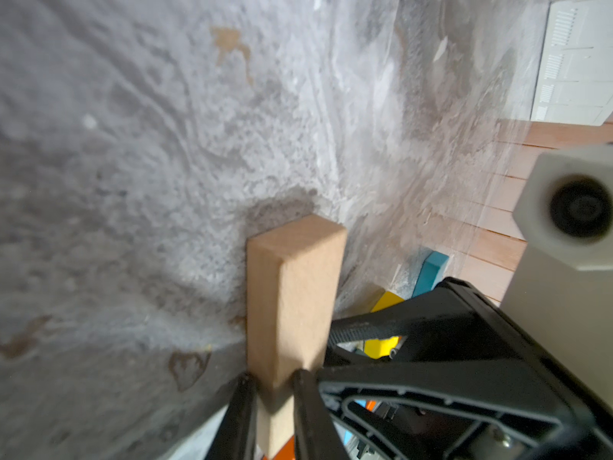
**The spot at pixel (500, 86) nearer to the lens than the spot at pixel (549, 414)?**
No.

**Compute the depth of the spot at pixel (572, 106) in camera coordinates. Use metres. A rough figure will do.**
0.44 m.

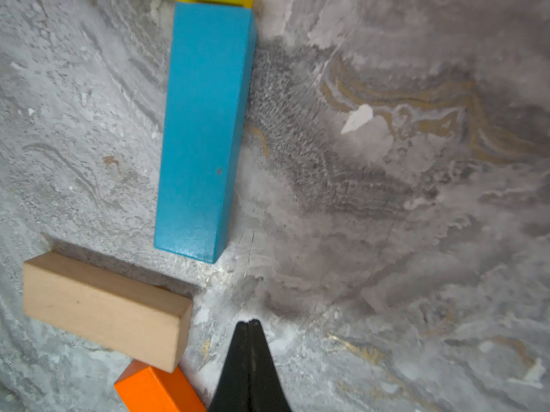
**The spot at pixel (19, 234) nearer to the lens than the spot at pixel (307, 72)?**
No.

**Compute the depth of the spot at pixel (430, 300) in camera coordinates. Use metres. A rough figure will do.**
0.10 m.

